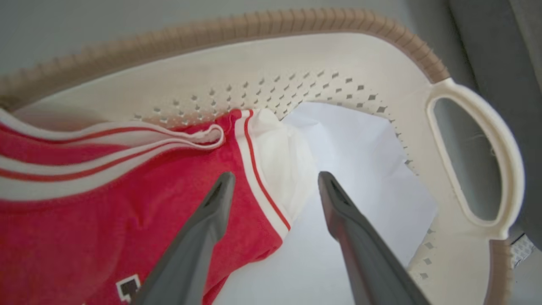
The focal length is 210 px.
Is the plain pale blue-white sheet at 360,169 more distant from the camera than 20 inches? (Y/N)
N.

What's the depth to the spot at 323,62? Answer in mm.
162 millimeters.

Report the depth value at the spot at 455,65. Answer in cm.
33.5 centimeters.

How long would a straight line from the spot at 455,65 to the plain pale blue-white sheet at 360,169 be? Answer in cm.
31.2 centimeters.

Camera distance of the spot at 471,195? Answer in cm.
33.9 centimeters.

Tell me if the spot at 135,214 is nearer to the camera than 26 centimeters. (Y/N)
Y.

